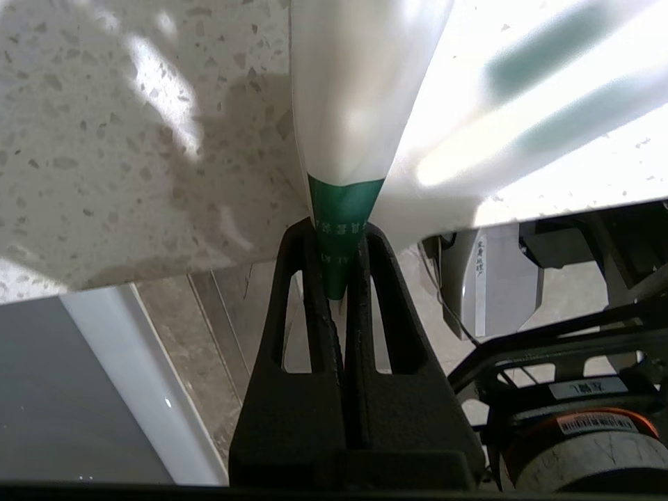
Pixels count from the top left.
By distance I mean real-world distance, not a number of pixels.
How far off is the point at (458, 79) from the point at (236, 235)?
7.6 centimeters
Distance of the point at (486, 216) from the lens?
14.1 centimeters
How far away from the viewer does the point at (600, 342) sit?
26.8 centimeters
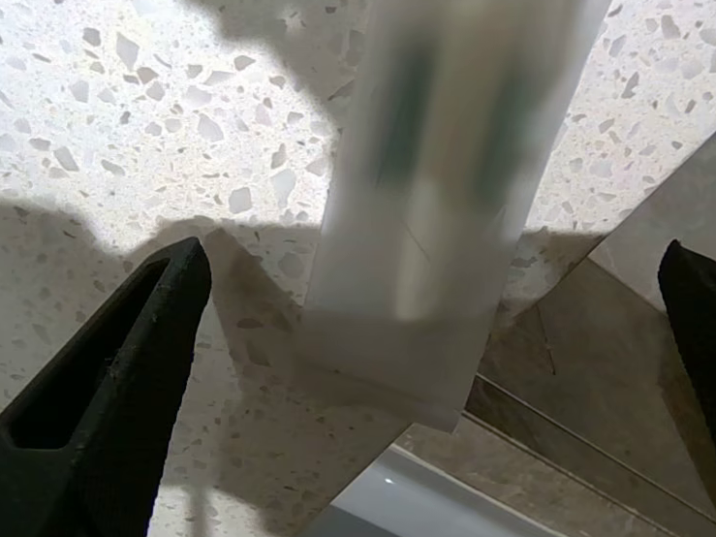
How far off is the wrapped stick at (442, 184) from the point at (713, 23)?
5.3 centimeters
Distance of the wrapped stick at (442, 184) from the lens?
12.4 centimeters
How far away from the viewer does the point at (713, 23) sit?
10.6 centimeters
